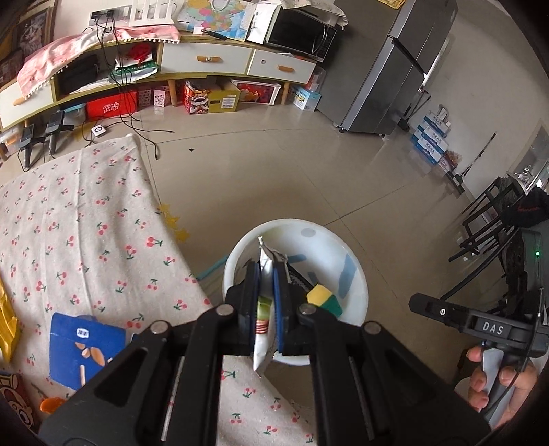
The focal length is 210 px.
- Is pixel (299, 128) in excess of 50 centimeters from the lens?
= Yes
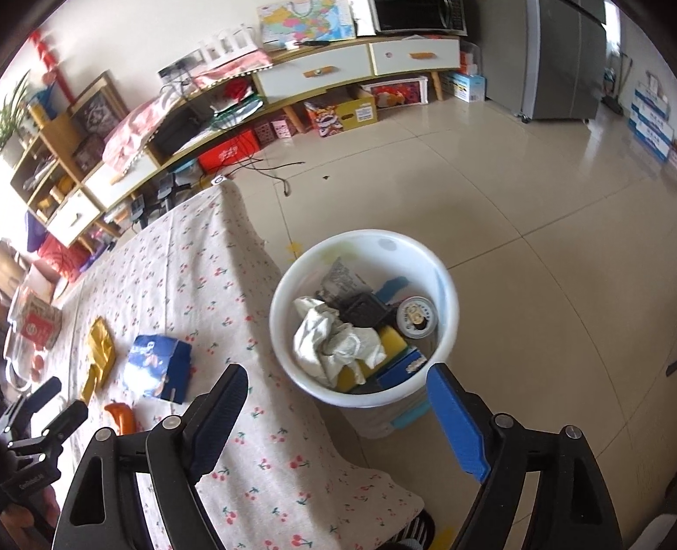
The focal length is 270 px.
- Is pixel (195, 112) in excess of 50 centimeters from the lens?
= Yes
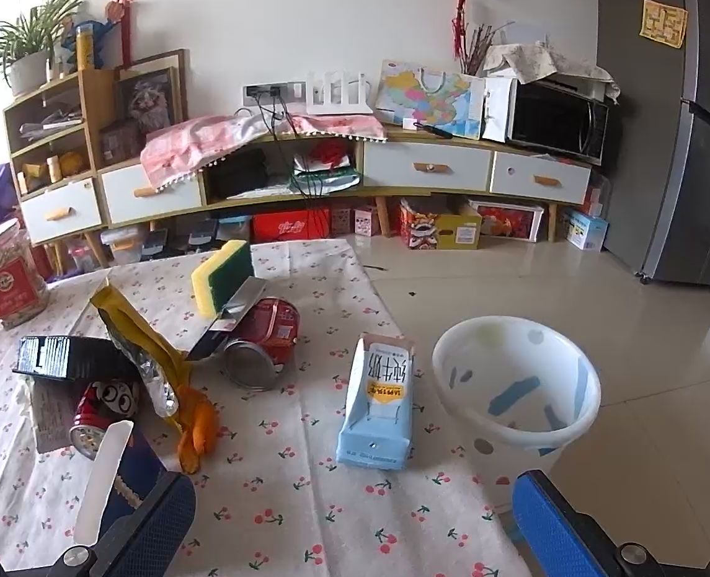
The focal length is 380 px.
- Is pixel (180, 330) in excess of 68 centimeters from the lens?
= No
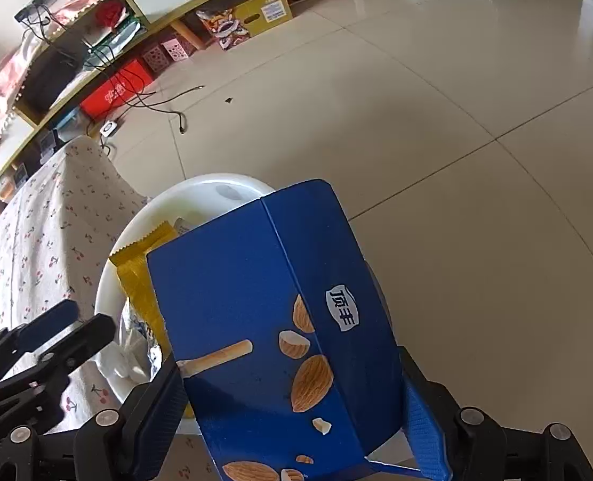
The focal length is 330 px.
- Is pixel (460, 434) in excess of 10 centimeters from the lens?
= No
